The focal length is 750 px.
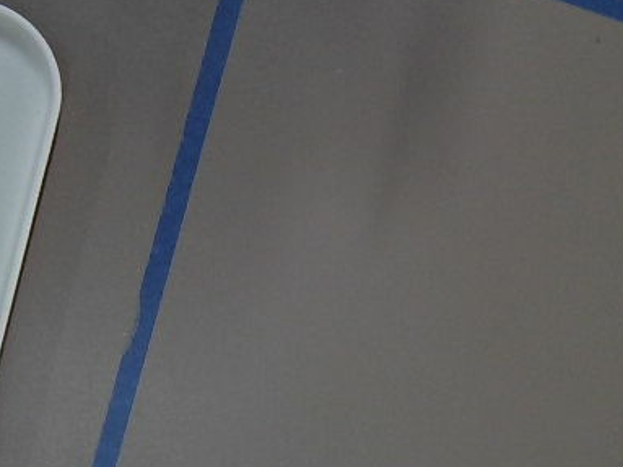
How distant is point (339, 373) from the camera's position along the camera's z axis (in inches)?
13.65

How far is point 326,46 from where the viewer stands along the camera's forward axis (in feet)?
1.089

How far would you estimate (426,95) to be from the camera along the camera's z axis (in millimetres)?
344

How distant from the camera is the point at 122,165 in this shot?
0.317 meters

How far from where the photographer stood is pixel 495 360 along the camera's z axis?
0.363 meters

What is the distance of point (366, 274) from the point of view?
345 millimetres

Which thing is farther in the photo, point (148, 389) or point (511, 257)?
point (511, 257)

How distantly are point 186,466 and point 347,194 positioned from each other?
0.143 m

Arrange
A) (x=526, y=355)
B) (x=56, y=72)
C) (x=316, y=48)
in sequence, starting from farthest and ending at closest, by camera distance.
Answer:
(x=526, y=355) → (x=316, y=48) → (x=56, y=72)

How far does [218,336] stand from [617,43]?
0.224 meters

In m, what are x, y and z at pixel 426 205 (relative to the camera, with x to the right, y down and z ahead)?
(0.052, -0.012, 0.349)

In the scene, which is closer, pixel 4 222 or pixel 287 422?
pixel 4 222

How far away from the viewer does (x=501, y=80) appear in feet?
1.151

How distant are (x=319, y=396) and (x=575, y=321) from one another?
0.417 ft

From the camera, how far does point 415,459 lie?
0.359m

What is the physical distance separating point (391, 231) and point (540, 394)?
4.30 inches

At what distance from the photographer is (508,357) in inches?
14.34

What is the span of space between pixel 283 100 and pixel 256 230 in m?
0.058

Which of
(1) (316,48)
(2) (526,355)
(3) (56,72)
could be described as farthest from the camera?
(2) (526,355)

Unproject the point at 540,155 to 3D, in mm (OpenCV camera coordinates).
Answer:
(104, -35, 358)

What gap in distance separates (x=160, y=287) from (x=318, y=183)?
0.275 ft

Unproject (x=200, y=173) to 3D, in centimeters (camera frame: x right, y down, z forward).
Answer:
(-4.8, -2.6, 32.5)

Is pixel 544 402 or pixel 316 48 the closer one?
pixel 316 48
